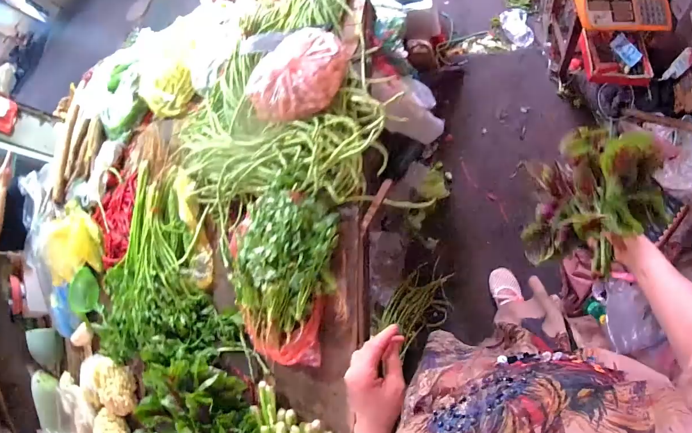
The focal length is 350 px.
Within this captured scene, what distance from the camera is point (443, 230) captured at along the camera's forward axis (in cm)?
128.4

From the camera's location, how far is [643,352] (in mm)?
755

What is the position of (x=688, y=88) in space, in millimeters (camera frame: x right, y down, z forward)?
(1106, -384, 669)

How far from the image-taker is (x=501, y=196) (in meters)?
1.20

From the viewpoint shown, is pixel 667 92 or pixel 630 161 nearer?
pixel 630 161

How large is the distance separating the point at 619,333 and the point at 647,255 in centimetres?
68.2

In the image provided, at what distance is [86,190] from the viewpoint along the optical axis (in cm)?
104.8

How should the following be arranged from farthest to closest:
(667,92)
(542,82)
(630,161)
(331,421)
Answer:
(542,82) > (667,92) > (331,421) > (630,161)

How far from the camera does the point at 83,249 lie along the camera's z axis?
89.6 centimetres

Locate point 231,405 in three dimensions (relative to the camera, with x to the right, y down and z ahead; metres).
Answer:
(-0.265, 0.422, 0.672)

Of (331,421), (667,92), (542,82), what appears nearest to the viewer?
(331,421)

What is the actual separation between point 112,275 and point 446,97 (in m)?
1.36

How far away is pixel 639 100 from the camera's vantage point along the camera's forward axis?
0.89 meters

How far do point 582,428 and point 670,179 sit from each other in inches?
39.34

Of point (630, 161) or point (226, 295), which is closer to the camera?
point (630, 161)

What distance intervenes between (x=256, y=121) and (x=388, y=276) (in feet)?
2.45

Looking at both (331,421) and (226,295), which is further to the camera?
(226,295)

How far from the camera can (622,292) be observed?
85.6cm

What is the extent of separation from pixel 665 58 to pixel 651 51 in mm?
63

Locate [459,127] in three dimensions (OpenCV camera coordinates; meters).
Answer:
(0.438, -0.341, 1.277)

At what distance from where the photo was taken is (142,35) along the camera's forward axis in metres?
1.10

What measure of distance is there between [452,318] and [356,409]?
96.8 cm

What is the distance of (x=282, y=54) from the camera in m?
0.70
